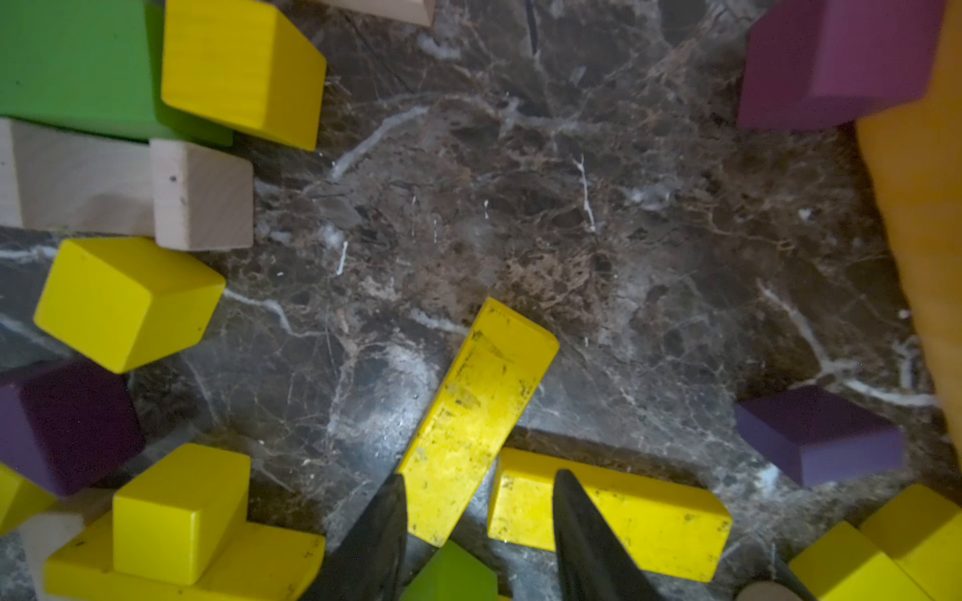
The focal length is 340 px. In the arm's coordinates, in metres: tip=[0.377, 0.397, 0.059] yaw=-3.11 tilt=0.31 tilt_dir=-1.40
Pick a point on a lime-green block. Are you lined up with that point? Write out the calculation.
Lime-green block: pixel (81, 53)
Going straight down, the gripper lands at: (484, 429)
Gap right in the picture ~ -0.109 m
Gap up in the picture ~ 0.111 m
Picture right, in the arm's axes = (cos(yaw), sin(yaw)) = (cos(-3.11), sin(-3.11)) = (-1.000, -0.032)
Picture up, in the arm's axes = (-sin(yaw), cos(yaw)) = (0.032, -1.000)
Move = gap right * picture right + gap up * picture up = -0.109 * (-1.000, -0.032) + 0.111 * (0.032, -1.000) = (0.113, -0.108) m
Goal = tip + move = (0.377, 0.397) + (0.113, -0.108) = (0.490, 0.289) m
Length of the move = sqrt(0.113**2 + (-0.108)**2) = 0.156 m
Lined up (within 0.02 m)? 0.156 >= 0.02, so no
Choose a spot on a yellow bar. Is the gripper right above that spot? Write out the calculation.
Yellow bar: pixel (509, 349)
Going straight down, the gripper lands at: (484, 429)
Gap right in the picture ~ 0.009 m
Gap up in the picture ~ 0.030 m
Picture right, in the arm's axes = (cos(yaw), sin(yaw)) = (cos(-3.11), sin(-3.11)) = (-1.000, -0.032)
Picture up, in the arm's axes = (-sin(yaw), cos(yaw)) = (0.032, -1.000)
Move = gap right * picture right + gap up * picture up = 0.009 * (-1.000, -0.032) + 0.030 * (0.032, -1.000) = (-0.008, -0.030) m
Goal = tip + move = (0.377, 0.397) + (-0.008, -0.030) = (0.369, 0.367) m
Length of the move = sqrt((-0.008)**2 + (-0.030)**2) = 0.031 m
Lined up (within 0.02 m)? 0.031 >= 0.02, so no
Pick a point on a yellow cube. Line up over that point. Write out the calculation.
Yellow cube: pixel (245, 69)
Going straight down, the gripper lands at: (484, 429)
Gap right in the picture ~ -0.065 m
Gap up in the picture ~ 0.107 m
Picture right, in the arm's axes = (cos(yaw), sin(yaw)) = (cos(-3.11), sin(-3.11)) = (-1.000, -0.032)
Picture up, in the arm's axes = (-sin(yaw), cos(yaw)) = (0.032, -1.000)
Move = gap right * picture right + gap up * picture up = -0.065 * (-1.000, -0.032) + 0.107 * (0.032, -1.000) = (0.068, -0.105) m
Goal = tip + move = (0.377, 0.397) + (0.068, -0.105) = (0.445, 0.292) m
Length of the move = sqrt(0.068**2 + (-0.105)**2) = 0.125 m
Lined up before moving (within 0.02 m)? 0.125 >= 0.02, so no
